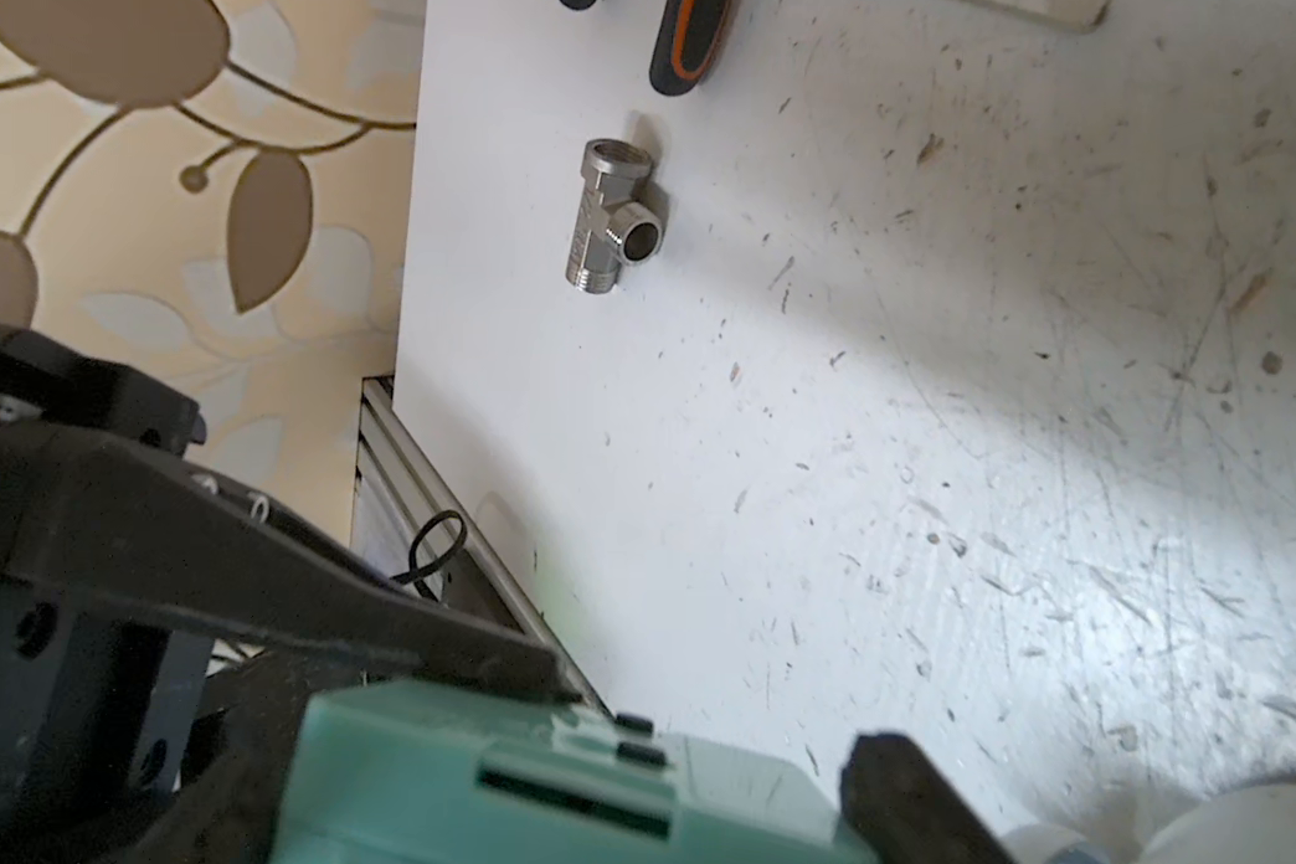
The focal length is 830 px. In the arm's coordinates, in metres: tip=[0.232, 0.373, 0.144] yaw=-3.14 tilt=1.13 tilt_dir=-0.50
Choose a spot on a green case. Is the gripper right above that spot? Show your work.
Green case: pixel (572, 829)
Going straight down, the gripper lands at: (1182, 609)
Error right in the image ≈ 0.020 m (measured parallel to the ground, though from here the point appears left of the landing spot)
Error up in the image ≈ 0.009 m (measured parallel to the ground, though from here the point appears below the landing spot)
Image right, in the arm's axes = (cos(yaw), sin(yaw)) = (cos(-3.14), sin(-3.14)) = (-1.000, -0.002)
Image up, in the arm's axes = (-sin(yaw), cos(yaw)) = (0.002, -1.000)
Move = error right * image right + error up * image up = 0.020 * (-1.000, -0.002) + 0.009 * (0.002, -1.000) = (-0.020, -0.009) m
New position = tip + move = (0.232, 0.373) + (-0.020, -0.009) = (0.212, 0.364) m
Length of the move = sqrt((-0.020)^2 + (-0.009)^2) = 0.022 m
Lined up (within 0.02 m)? 0.022 >= 0.02, so no
